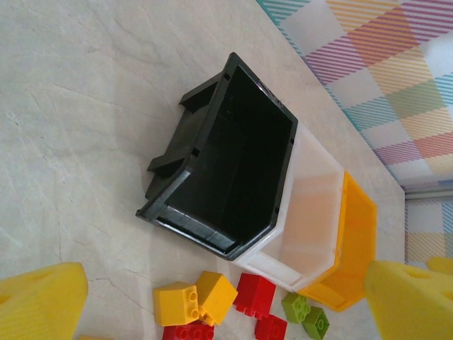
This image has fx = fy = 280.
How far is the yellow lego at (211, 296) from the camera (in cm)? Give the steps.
Actual size ~ 4.5 cm
Opposite edges: (200, 318), (223, 276)
Size in pixels = sqrt((223 - 200)**2 + (318 - 276)**2) = 48 px
Distance from the camera = focal length * actual size / size in pixels = 280 * 4.5 / 48 = 26.2 cm
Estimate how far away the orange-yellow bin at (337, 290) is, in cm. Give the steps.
Actual size ~ 18.2 cm
Opposite edges: (326, 305), (369, 197)
Size in pixels = sqrt((369 - 326)**2 + (305 - 197)**2) = 116 px
Distance from the camera = focal length * actual size / size in pixels = 280 * 18.2 / 116 = 43.9 cm
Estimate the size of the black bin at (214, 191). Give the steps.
Actual size ~ 18.0 cm
Opposite edges: (191, 239), (264, 86)
Size in pixels = sqrt((264 - 191)**2 + (239 - 86)**2) = 170 px
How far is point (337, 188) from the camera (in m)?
0.387
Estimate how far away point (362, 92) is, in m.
0.599
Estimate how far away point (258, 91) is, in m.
0.306
